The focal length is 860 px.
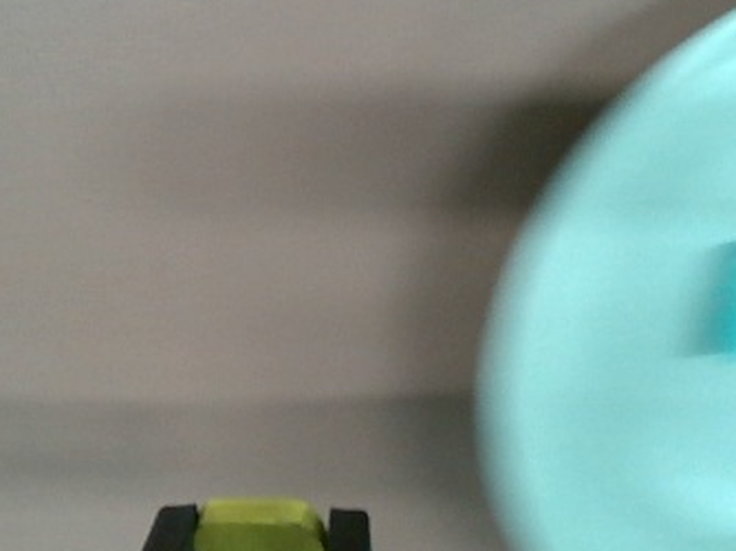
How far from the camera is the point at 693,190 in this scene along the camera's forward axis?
0.211m

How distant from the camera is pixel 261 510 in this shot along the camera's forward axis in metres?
0.160

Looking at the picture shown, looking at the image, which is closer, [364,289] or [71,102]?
[71,102]

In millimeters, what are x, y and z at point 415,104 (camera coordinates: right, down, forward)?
(11, -41, 204)

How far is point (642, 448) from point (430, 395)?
59mm

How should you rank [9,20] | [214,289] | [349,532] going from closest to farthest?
[349,532] < [9,20] < [214,289]

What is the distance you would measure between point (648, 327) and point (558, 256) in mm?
44

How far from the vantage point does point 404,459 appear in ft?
0.780

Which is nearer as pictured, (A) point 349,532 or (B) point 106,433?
(A) point 349,532

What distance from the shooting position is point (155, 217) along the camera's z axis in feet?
0.684

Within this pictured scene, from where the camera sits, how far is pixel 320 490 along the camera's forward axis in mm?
239

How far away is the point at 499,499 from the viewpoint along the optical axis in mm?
245

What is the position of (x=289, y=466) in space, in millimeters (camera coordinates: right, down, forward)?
(-22, 52, 236)

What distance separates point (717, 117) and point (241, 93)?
0.112 metres

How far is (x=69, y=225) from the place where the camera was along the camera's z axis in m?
0.207

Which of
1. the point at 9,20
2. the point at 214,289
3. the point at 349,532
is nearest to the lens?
the point at 349,532

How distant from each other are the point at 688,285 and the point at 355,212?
8.6 centimetres

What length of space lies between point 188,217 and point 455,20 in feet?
0.261

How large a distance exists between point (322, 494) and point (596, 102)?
0.127 m

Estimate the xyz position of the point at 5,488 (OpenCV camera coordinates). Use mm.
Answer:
(-100, 59, 231)

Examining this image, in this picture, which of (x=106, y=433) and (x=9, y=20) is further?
(x=106, y=433)

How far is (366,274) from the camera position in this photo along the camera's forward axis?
21.8 centimetres

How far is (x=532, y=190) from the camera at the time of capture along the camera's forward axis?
21.4 cm
